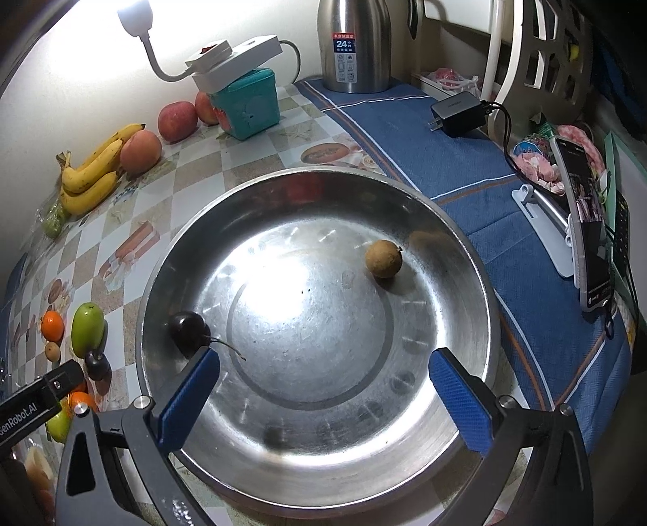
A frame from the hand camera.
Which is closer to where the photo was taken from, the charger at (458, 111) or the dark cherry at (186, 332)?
Closer: the dark cherry

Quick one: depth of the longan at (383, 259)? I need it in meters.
I'd say 0.154 meters.

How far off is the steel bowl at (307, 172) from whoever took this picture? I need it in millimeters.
The camera is 186 millimeters from the steel bowl at (307, 172).

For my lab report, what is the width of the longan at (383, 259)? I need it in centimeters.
That'd be about 2.5 centimeters.

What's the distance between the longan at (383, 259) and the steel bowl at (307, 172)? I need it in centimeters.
About 9.5 centimeters.

